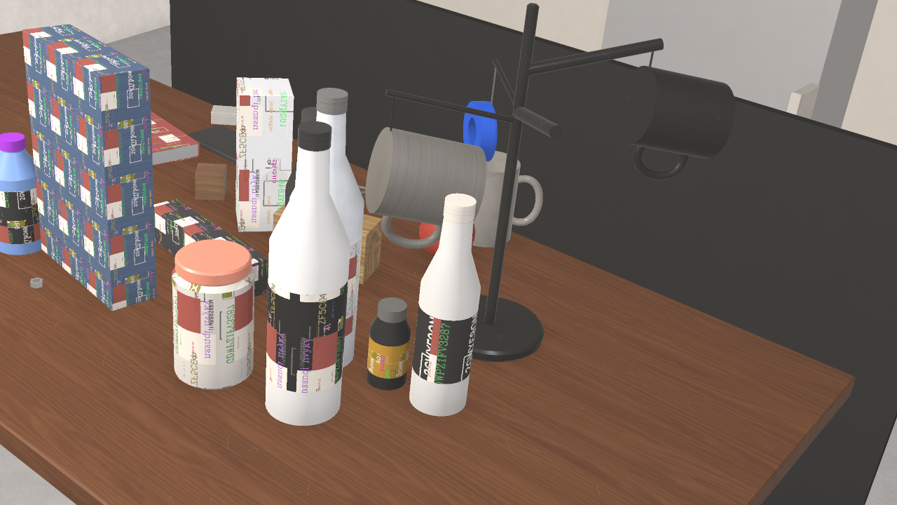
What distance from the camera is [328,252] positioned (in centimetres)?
95.9

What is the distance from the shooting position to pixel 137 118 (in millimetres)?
1112

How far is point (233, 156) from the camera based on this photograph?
1592 mm

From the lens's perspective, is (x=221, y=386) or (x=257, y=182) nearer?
(x=221, y=386)

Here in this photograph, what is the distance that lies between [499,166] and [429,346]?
467 millimetres

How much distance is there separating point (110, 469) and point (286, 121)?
535 mm

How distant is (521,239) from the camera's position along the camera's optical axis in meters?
1.457

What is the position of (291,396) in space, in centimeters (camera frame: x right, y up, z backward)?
(-15.3, -14.1, -102.4)

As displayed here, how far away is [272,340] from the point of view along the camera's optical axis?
3.309 feet

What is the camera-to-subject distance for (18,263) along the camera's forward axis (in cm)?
126.3

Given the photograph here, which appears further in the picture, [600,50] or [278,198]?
[278,198]

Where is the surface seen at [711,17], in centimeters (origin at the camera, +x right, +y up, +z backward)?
(97.7, 87.3, -389.0)

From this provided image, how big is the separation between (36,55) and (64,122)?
0.082 m

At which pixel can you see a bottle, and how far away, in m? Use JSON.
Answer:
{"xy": [307, 292], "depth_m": 0.969}

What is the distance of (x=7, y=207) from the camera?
1.250 meters

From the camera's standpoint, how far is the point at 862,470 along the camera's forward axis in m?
1.636

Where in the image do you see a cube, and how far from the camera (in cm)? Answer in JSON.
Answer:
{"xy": [210, 182], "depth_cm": 145.4}

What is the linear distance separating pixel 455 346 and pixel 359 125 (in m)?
1.111

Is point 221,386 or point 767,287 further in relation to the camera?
point 767,287
